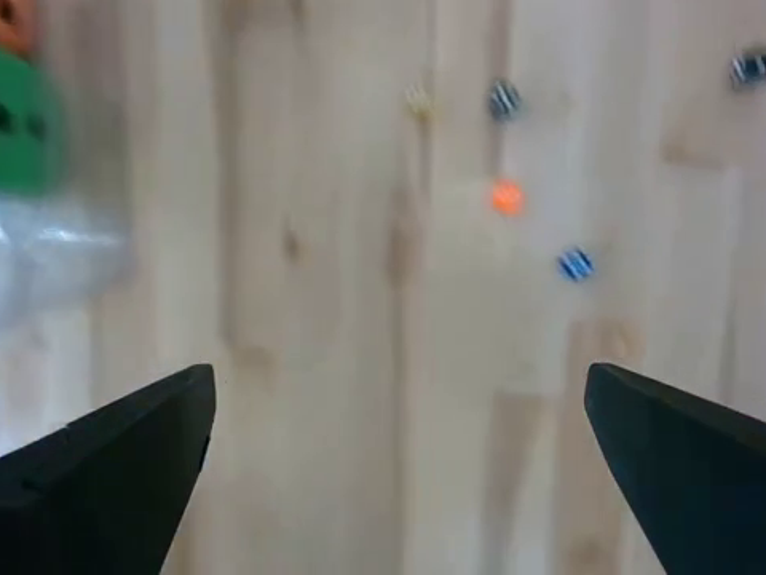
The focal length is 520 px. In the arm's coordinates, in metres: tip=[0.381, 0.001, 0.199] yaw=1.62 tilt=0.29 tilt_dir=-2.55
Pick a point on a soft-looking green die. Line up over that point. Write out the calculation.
Soft-looking green die: pixel (13, 120)
Where the gripper would land: (428, 289)
Error right in the picture ≈ -0.238 m
Error up in the picture ≈ 0.101 m
Picture right, in the arm's axes = (cos(yaw), sin(yaw)) = (cos(1.62), sin(1.62)) = (-0.049, 0.999)
Picture up, in the arm's axes = (-sin(yaw), cos(yaw)) = (-0.999, -0.049)
Move = error right × picture right + error up × picture up = -0.238 × (-0.049, 0.999) + 0.101 × (-0.999, -0.049) = (-0.089, -0.243) m
New position = tip + move = (0.381, 0.001) + (-0.089, -0.243) = (0.292, -0.242) m
Length of the move = √((-0.089)² + (-0.243)²) = 0.259 m
Lined up before the move (within 0.02 m)? 0.259 ≥ 0.02, so no
